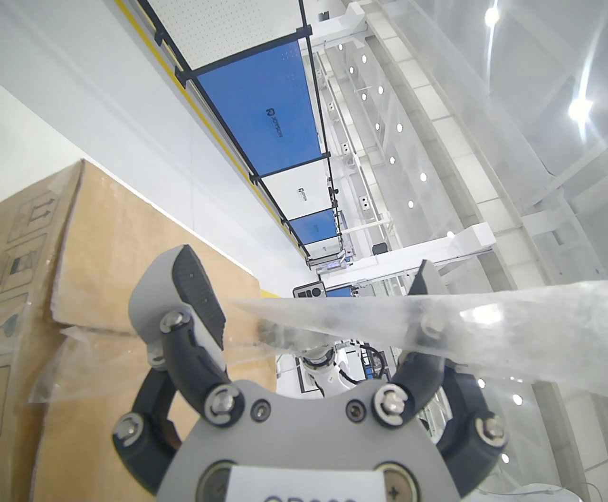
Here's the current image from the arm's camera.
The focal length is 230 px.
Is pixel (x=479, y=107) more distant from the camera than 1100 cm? Nope.
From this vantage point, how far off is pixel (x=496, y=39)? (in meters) 3.64
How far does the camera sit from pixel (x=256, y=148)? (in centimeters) 274
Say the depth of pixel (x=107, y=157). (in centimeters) 102
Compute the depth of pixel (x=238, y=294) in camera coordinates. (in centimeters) 33
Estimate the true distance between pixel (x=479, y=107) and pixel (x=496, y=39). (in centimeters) 124
